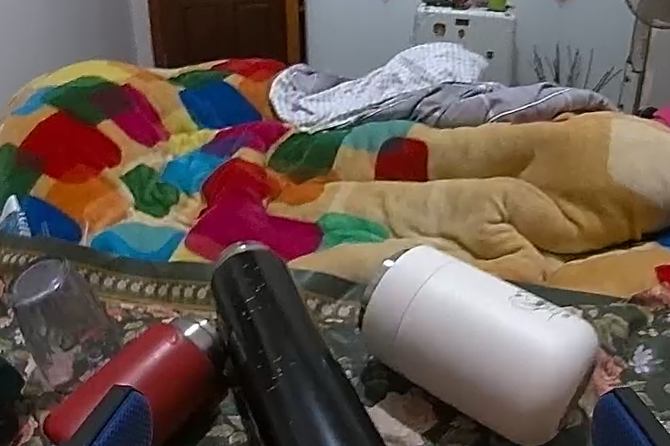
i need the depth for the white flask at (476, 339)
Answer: approx. 27.4 centimetres
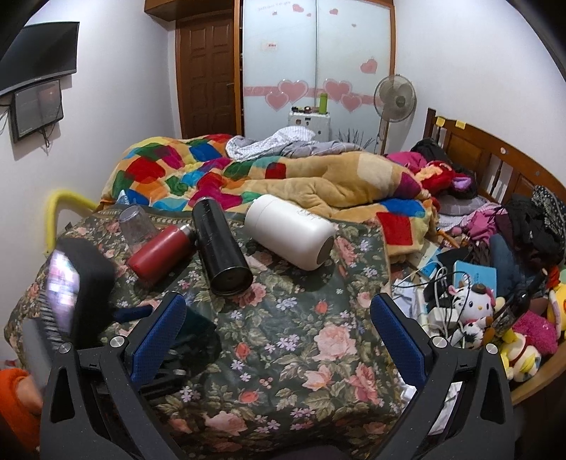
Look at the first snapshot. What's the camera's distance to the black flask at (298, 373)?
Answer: approx. 27.1 centimetres
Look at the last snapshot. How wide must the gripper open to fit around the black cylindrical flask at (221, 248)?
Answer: approx. 5.8 centimetres
